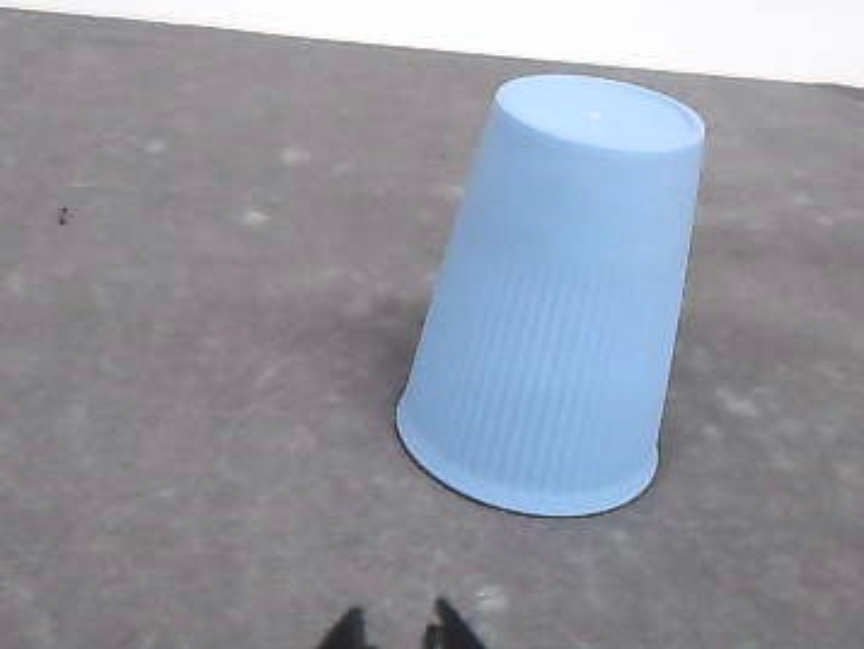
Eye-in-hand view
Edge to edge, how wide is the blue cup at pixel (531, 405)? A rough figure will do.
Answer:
7 centimeters.
